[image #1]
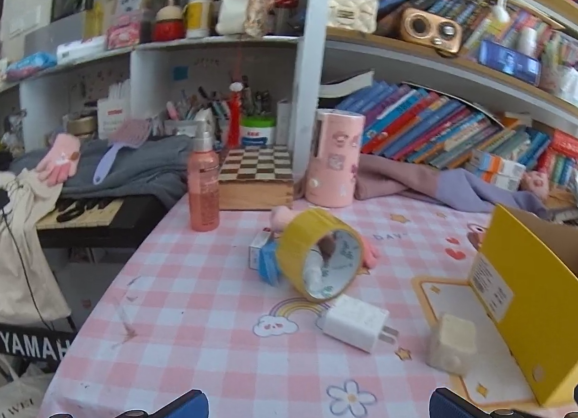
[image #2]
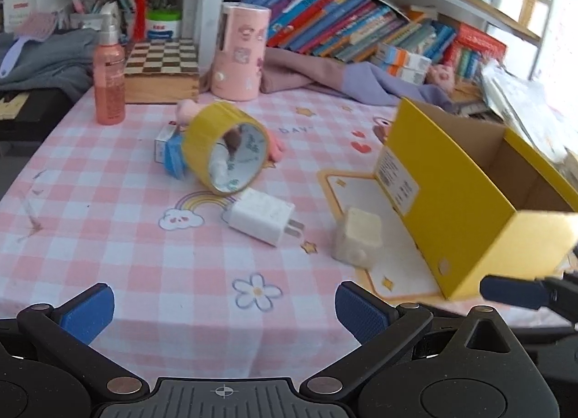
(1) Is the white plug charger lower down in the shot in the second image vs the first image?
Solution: No.
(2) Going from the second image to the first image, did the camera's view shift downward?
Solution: No.
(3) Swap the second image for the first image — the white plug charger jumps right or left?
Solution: Right.
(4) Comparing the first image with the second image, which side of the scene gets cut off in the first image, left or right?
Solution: Right.
